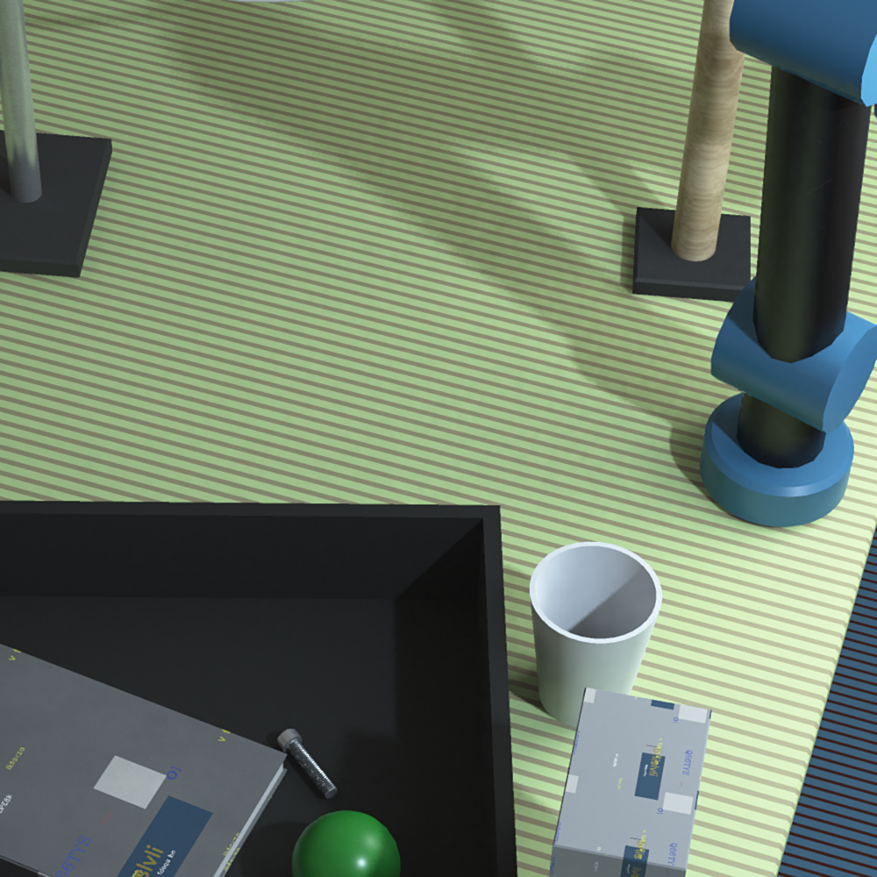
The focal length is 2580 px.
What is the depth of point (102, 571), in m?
1.48
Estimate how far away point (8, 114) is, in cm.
166.3
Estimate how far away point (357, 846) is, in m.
1.32
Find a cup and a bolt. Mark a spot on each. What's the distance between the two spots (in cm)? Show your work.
Cup: at (590, 609), depth: about 145.5 cm
Bolt: at (305, 761), depth: about 141.1 cm
Offset in the image plane: about 17.8 cm
Depth offset = 145.5 - 141.1 = 4.4 cm
Straight-line distance = sqrt(offset in the image plane^2 + depth offset^2) = sqrt(17.8^2 + 4.4^2) = 18.3 cm
